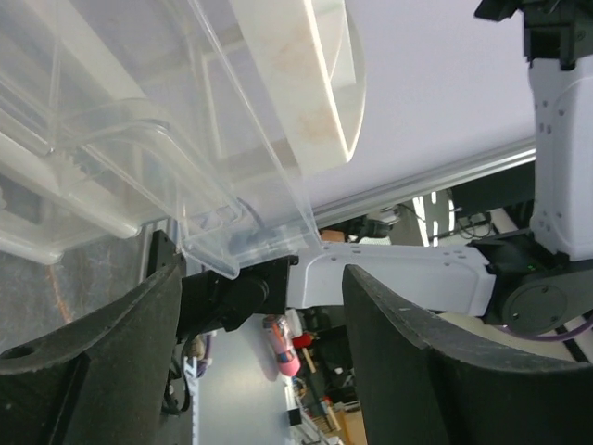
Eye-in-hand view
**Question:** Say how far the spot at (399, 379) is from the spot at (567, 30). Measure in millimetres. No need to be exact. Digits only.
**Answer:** 325

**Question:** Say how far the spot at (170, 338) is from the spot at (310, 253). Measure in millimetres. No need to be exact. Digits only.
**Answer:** 268

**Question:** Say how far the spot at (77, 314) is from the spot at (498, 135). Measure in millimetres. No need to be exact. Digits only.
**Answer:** 736

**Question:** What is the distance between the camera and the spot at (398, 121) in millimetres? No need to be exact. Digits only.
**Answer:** 704

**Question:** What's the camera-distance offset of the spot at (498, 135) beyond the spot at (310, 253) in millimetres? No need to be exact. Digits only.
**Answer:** 358

